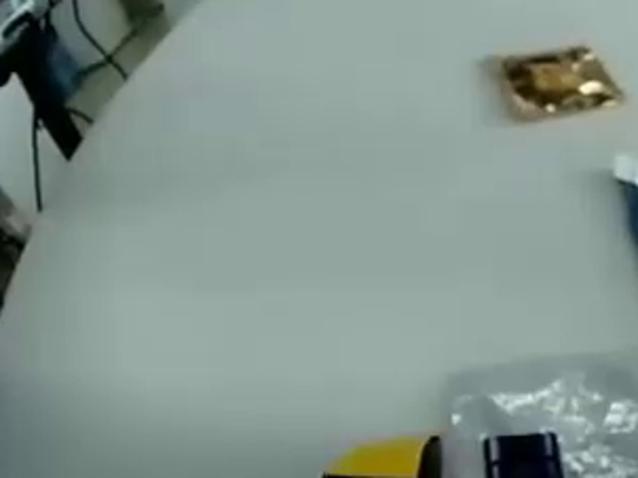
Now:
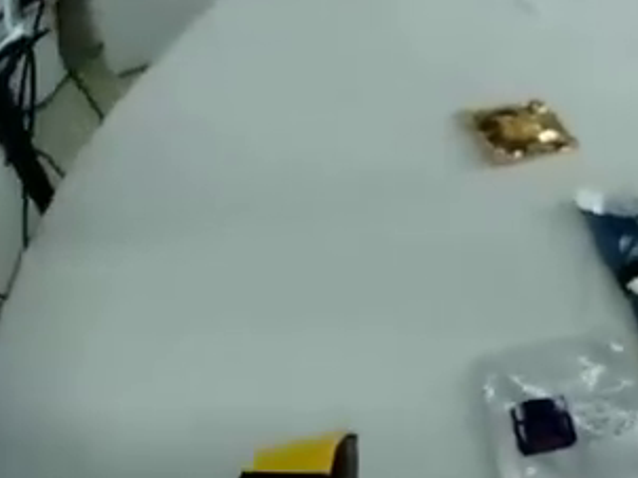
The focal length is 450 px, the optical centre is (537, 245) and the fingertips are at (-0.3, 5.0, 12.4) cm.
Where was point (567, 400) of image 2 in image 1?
[559, 440]
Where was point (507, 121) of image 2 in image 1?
[542, 70]
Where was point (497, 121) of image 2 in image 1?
[530, 70]
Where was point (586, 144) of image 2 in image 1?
[635, 98]
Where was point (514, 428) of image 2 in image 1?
[486, 469]
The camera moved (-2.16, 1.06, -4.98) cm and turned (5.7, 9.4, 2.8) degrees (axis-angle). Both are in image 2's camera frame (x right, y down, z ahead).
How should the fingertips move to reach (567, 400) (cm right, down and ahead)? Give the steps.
Match in image 1: (559, 440)
Lens distortion: large, but it mostly cancels out here
With the camera's turn undone = (559, 440) rotated by (-5.7, -9.4, -2.8) degrees = (495, 497)
Shift in y = 497 - 400 = 97 px
Pixels from centre = 497 - 245 = 252 px
Depth = (focal length * move down - pixels from centre * move ahead) / shift = (450 * 1.06 - 252 * (-4.98)) / 97 = (477 - (-1254.96)) / 97 = 1731.96 / 97 = 17.9 cm
Right of the camera ≈ 1.2 cm
Down from the camera ≈ 6.4 cm
From the fingertips = (right, down, depth) - fingertips = (1.2, 6.4, 17.9) - (-0.3, 5.0, 12.4) = (1.5, 1.4, 5.5) cm
Between the fingers? no
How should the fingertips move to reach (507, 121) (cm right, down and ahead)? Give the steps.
Match in image 1: (542, 70)
Lens distortion: small
With the camera's turn undone = (542, 70) rotated by (-5.7, -9.4, -2.8) degrees = (461, 120)
Shift in x = 461 - 507 = -46 px
Pixels from centre = 461 - 537 = -76 px
Depth = (focal length * move right - pixels from centre * move ahead) / shift = (450 * (-2.16) - (-76) * (-4.98)) / (-46) = (-972 - 378.48) / (-46) = -1350.48 / (-46) = 29.4 cm
Right of the camera ≈ -2.0 cm
Down from the camera ≈ -8.3 cm
From the fingertips = (right, down, depth) - fingertips = (-2.0, -8.3, 29.4) - (-0.3, 5.0, 12.4) = (-1.7, -13.3, 17.0) cm
Between the fingers? no
